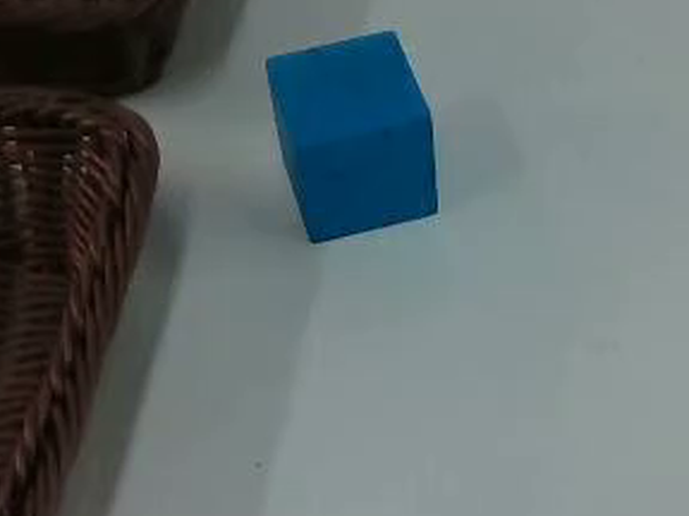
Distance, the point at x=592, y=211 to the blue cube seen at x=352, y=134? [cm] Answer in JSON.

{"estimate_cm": 9.6}

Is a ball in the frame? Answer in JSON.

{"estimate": false}

